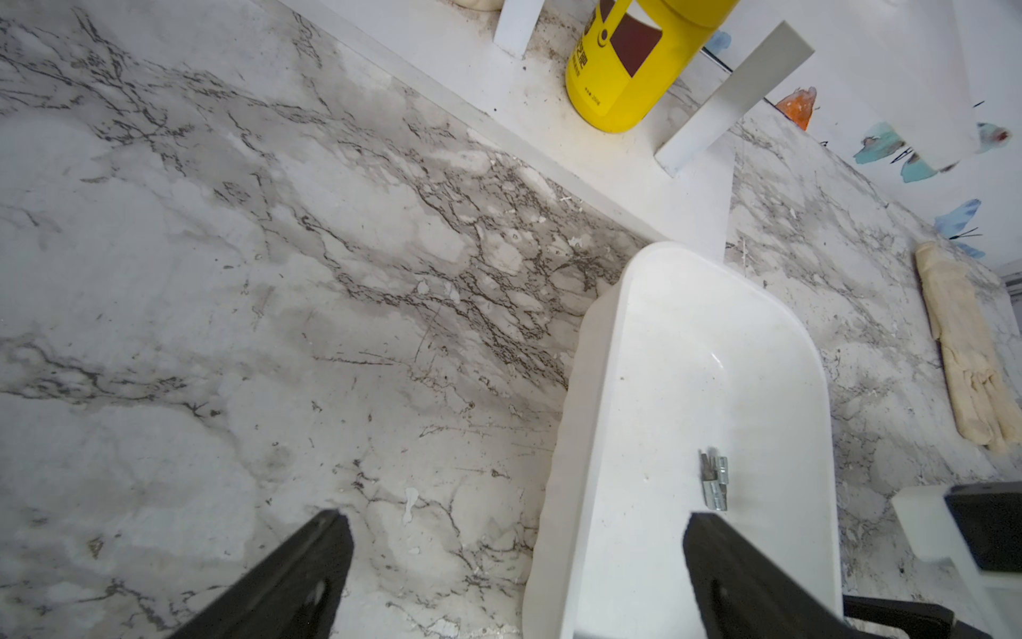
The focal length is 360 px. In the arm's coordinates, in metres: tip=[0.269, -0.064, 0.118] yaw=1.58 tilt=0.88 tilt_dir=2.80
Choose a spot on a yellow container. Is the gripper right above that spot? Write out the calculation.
Yellow container: at (624, 66)
Going straight down, the gripper lands at: (436, 495)
Offset right in the picture ≈ 0.090 m
Offset up in the picture ≈ 0.246 m
Picture right, in the arm's axes = (cos(yaw), sin(yaw)) = (cos(1.58), sin(1.58)) = (-0.009, 1.000)
Picture up, in the arm's axes = (-sin(yaw), cos(yaw)) = (-1.000, -0.009)
Move = offset right × picture right + offset up × picture up = 0.090 × (-0.009, 1.000) + 0.246 × (-1.000, -0.009) = (-0.247, 0.088) m
Target = tip + move = (0.269, -0.064) + (-0.247, 0.088) = (0.022, 0.024) m
Distance to move = √((-0.247)² + 0.088²) = 0.262 m
Lined up (within 0.02 m)? 0.262 ≥ 0.02, so no
